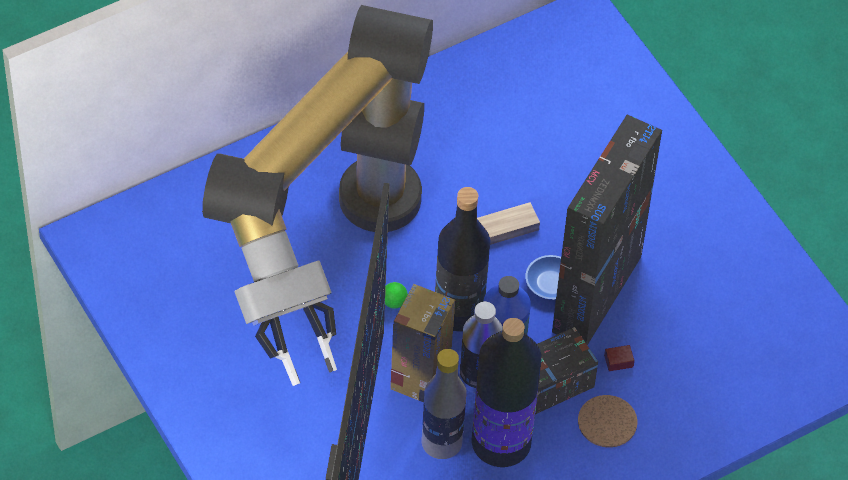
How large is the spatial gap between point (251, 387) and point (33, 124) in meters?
0.502

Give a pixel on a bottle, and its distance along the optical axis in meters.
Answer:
(506, 396), 4.210 meters

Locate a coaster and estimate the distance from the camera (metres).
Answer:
(607, 421), 4.418 metres

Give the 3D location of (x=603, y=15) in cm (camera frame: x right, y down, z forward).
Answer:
(29.1, -36.4, 485.5)

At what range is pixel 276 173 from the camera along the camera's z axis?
432.2 centimetres

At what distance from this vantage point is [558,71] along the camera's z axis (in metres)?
4.787

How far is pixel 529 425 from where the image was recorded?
4309 mm

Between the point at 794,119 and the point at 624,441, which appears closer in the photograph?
the point at 624,441

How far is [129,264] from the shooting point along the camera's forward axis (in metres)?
4.552

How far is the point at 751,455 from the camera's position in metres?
4.403

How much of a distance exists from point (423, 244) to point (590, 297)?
13.02 inches

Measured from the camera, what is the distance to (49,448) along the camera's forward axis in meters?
5.143

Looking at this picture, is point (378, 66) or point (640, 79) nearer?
point (378, 66)

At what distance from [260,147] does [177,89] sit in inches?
9.34

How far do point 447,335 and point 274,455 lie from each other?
0.308 meters

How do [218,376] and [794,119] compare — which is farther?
[794,119]

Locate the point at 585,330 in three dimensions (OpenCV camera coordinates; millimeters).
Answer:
(240, 135, 4455)

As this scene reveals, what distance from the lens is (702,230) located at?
4622 millimetres

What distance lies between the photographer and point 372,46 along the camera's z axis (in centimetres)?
431.8
